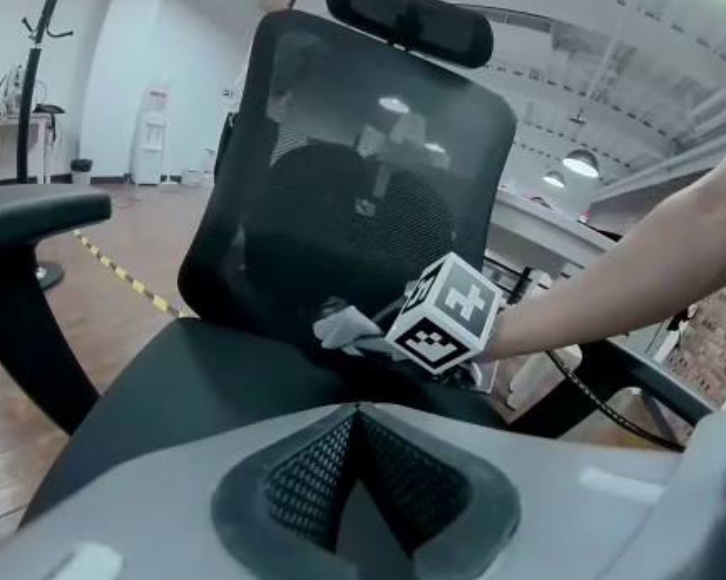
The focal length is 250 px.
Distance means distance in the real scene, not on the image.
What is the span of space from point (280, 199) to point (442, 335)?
26.9cm

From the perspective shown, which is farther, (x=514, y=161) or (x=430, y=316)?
(x=514, y=161)

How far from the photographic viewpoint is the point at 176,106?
2.14 metres

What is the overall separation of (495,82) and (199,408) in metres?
4.67

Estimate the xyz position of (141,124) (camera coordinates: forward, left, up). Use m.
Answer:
(1.892, 2.435, 1.837)

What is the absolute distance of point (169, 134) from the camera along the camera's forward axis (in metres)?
2.26

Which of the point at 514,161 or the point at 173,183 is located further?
the point at 514,161

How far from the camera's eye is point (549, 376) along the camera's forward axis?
1.15 meters

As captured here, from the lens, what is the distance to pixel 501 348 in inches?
10.05

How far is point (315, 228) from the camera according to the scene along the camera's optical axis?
344 mm

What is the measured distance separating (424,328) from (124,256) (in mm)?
1595

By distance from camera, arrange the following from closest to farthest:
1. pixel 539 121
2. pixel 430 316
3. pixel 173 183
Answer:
pixel 430 316 → pixel 173 183 → pixel 539 121

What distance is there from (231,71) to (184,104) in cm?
82.1

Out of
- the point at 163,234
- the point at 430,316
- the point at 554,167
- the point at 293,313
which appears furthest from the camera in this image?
the point at 554,167

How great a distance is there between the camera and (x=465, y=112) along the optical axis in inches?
15.70

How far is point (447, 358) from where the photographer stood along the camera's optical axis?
0.719 ft

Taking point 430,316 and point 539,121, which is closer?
point 430,316

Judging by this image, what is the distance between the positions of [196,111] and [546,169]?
6.28 meters

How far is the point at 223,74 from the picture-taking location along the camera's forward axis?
7.839ft

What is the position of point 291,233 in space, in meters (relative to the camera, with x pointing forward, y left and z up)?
(0.335, 0.098, 0.079)

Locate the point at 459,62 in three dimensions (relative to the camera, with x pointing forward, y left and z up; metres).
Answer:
(0.415, -0.214, 0.490)

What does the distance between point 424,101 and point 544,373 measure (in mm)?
1145

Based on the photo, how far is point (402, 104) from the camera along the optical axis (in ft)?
1.20
